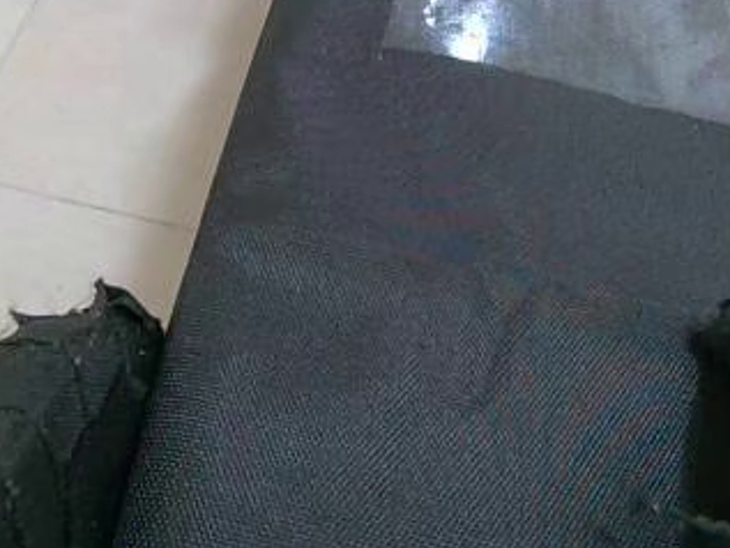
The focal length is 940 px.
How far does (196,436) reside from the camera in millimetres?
95

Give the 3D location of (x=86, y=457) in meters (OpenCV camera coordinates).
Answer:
(-0.024, 0.016, 0.083)

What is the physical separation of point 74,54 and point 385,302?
0.909 meters

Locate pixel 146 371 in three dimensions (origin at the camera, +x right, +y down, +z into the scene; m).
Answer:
(-0.023, 0.011, 0.103)

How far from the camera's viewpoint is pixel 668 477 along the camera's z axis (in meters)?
0.101

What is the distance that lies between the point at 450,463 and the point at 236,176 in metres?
0.044

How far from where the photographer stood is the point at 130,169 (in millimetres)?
901

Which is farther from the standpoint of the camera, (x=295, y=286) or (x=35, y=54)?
(x=35, y=54)

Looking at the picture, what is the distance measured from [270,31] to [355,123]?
0.78 inches

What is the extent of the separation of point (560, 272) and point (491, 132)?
0.074 ft

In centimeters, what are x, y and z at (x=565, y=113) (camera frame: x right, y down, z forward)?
(2.8, -2.2, 13.2)

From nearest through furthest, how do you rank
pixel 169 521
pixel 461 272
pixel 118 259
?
pixel 169 521 < pixel 461 272 < pixel 118 259

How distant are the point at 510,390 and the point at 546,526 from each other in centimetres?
1.7

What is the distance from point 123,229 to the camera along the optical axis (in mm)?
876

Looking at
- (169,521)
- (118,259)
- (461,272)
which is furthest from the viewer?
(118,259)

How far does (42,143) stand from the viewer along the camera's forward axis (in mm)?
897

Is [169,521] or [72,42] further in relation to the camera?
[72,42]

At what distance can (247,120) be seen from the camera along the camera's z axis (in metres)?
0.122

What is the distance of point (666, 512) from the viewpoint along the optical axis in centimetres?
9.9

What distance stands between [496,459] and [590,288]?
0.029 meters

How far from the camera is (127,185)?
2.933 feet

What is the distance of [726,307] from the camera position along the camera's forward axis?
11.1 cm

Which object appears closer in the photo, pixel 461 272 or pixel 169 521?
pixel 169 521
